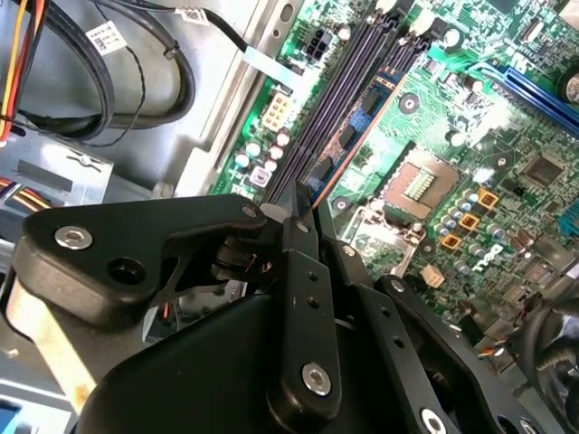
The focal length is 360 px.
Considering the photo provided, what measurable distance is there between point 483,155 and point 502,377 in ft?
0.512

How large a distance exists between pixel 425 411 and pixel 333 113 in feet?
0.559

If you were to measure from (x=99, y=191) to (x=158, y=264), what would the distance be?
0.136 m

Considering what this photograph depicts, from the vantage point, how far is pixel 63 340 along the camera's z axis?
0.062 metres

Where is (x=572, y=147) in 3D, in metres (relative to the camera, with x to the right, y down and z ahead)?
(0.181, -0.044, 0.225)

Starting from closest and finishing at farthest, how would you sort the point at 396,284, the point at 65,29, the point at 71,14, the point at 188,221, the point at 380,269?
the point at 188,221, the point at 396,284, the point at 65,29, the point at 71,14, the point at 380,269

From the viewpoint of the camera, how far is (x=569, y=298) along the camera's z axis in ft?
0.700

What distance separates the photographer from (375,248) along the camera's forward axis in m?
0.258

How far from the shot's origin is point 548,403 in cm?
20.2

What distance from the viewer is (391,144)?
0.222 metres

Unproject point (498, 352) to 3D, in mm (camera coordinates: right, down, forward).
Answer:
(151, 98, 255)

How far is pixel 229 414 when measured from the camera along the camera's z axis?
0.057 meters

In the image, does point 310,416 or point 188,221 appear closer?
point 310,416

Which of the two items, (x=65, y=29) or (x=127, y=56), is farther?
(x=127, y=56)

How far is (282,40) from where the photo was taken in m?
0.200

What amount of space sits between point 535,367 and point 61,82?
1.072ft

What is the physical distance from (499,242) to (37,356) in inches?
10.93

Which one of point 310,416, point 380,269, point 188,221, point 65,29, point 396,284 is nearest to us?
point 310,416

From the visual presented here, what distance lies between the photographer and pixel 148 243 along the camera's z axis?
76mm

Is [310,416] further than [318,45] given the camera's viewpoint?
No

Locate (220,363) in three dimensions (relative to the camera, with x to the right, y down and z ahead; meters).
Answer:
(-0.012, 0.027, 0.065)

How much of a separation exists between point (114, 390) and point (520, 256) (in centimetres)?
29.0

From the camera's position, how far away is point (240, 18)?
200 mm
